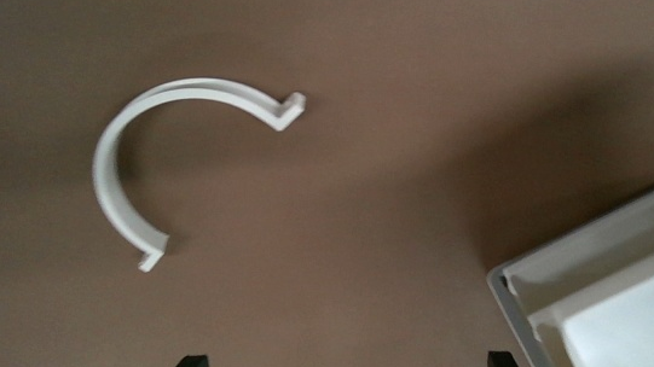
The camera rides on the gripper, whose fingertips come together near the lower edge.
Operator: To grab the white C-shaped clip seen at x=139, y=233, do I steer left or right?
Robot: left
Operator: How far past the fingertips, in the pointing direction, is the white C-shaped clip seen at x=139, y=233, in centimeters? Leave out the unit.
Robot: 21.0
